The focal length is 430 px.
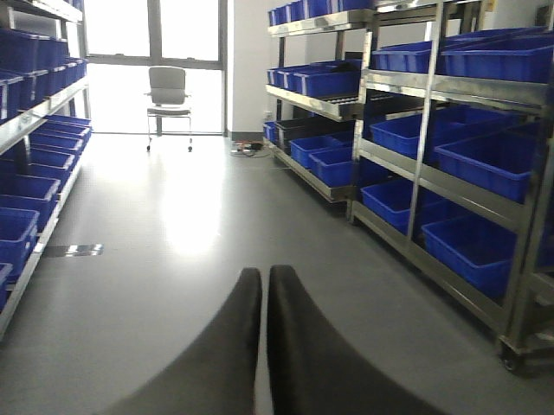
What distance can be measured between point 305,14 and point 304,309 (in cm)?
328.4

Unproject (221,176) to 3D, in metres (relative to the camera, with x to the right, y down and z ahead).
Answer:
(-0.407, -0.102, 3.694)

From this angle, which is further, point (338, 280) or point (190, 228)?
point (190, 228)

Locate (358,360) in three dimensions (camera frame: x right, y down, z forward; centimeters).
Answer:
(1.5, 2.9, 7.4)

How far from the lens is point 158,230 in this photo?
8.312ft

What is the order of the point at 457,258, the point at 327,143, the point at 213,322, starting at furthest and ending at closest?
the point at 327,143
the point at 457,258
the point at 213,322

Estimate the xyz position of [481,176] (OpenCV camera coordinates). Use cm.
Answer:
(80.4, -4.5, 163.1)

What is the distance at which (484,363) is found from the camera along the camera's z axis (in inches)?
60.14

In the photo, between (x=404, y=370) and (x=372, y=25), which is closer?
(x=404, y=370)

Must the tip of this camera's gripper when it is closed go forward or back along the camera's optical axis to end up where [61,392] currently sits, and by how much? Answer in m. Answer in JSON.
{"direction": "forward", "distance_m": 1.213}

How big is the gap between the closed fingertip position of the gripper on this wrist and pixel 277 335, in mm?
24

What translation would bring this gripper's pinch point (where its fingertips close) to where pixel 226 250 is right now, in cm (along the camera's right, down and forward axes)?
(-22.7, 30.5, 220.0)

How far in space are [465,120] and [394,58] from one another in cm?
48.3

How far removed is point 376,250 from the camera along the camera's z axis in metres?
2.394

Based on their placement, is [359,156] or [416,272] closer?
[416,272]

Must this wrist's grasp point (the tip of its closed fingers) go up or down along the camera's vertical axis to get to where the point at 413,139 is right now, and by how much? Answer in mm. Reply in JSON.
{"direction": "up", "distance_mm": 268}

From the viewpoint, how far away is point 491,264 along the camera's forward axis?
5.420 ft

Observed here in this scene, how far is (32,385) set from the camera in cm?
135.4

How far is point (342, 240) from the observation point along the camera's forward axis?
249.7 cm

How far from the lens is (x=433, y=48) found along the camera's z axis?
184.9 centimetres

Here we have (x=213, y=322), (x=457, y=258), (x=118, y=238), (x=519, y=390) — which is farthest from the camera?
(x=118, y=238)

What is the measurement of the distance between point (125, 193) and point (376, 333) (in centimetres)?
216.9

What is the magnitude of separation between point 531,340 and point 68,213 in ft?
8.388

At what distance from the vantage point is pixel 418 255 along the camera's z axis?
206.3cm

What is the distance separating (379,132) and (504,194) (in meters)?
0.935

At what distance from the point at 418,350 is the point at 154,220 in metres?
1.716

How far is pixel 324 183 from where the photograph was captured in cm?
289.8
